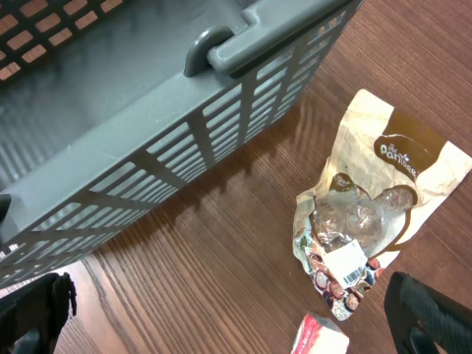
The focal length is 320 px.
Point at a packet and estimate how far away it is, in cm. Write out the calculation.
Position in the image: (395, 170)
Edges: (304, 269), (420, 123)
Size in pixels = √((420 − 304)² + (269 − 123)²) = 186 px
True size ≈ 20.1 cm
Distance = focal length × true size ÷ size in pixels = 320 × 20.1 ÷ 186 = 34.6 cm
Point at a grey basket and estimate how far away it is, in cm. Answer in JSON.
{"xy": [122, 92], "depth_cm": 37.9}
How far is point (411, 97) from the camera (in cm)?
38.9
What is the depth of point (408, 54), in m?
0.401
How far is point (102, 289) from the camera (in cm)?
36.3
